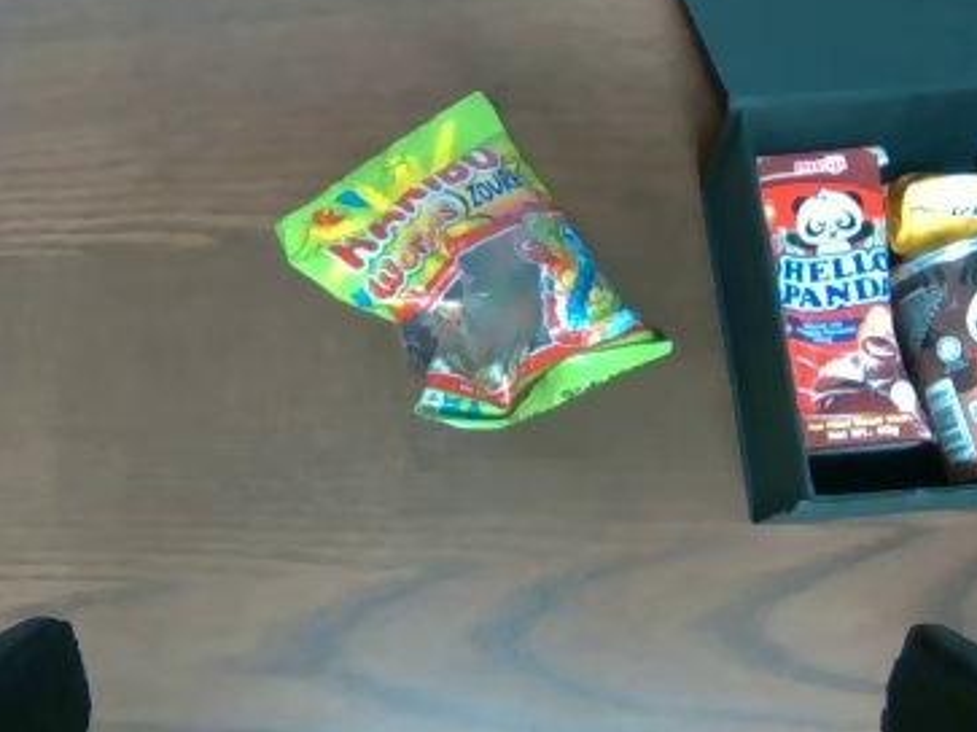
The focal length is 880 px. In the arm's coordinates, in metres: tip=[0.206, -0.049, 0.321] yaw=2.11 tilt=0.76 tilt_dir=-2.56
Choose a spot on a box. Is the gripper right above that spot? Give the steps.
Box: pixel (905, 30)
Going straight down, the gripper lands at: (502, 639)
Gap right in the image ≈ 0.196 m
Gap up in the image ≈ 0.283 m
Image right, in the arm's axes = (cos(yaw), sin(yaw)) = (cos(2.11), sin(2.11)) = (-0.513, 0.858)
Image up, in the arm's axes = (-sin(yaw), cos(yaw)) = (-0.858, -0.513)
Move = gap right × image right + gap up × image up = 0.196 × (-0.513, 0.858) + 0.283 × (-0.858, -0.513) = (-0.343, 0.023) m
Target = tip + move = (0.206, -0.049) + (-0.343, 0.023) = (-0.137, -0.026) m
Distance to move = √((-0.343)² + 0.023²) = 0.344 m
Lined up (within 0.02 m)? 0.344 ≥ 0.02, so no
